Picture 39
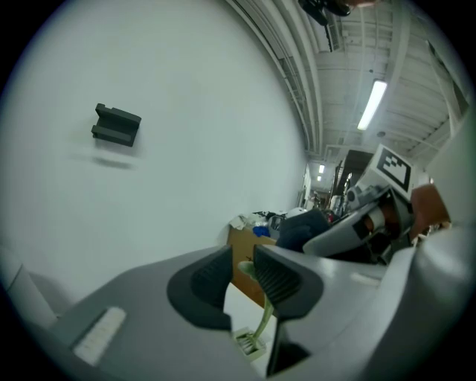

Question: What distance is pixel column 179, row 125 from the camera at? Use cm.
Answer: Looks like 45.8 centimeters.

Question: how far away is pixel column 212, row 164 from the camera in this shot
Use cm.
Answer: Estimated at 66.5 centimeters.

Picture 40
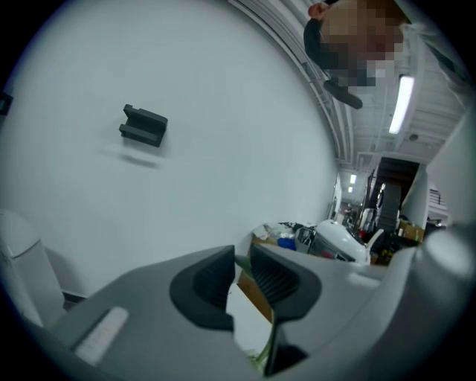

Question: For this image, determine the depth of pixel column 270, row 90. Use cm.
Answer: I'd say 71.0 centimeters.

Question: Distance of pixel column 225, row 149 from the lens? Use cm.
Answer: About 58.9 centimeters from the camera.

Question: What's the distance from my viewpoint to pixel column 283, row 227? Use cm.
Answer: 89.6 centimeters from the camera.

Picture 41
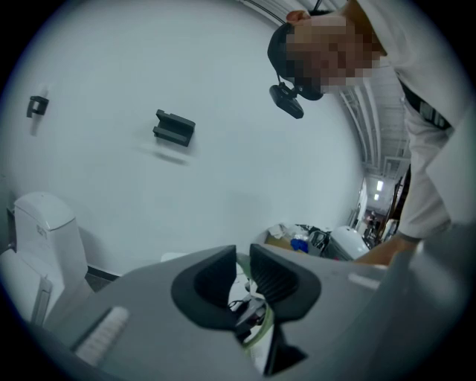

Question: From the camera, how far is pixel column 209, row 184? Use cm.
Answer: It's about 58.8 centimeters away.

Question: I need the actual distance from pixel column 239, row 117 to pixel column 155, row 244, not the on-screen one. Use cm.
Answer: roughly 88.3 centimeters

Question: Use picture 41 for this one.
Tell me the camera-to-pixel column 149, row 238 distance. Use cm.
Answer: Roughly 49.9 centimeters.

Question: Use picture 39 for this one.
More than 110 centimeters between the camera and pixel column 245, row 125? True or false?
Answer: false

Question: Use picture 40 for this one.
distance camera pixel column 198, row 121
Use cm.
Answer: 47.1 centimeters or so.

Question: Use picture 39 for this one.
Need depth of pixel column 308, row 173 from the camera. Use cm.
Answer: Maybe 390.6 centimeters.

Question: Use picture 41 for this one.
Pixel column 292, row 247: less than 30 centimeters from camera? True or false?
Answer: false

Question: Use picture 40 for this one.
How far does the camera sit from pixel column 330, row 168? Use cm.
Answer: Maybe 219.9 centimeters.

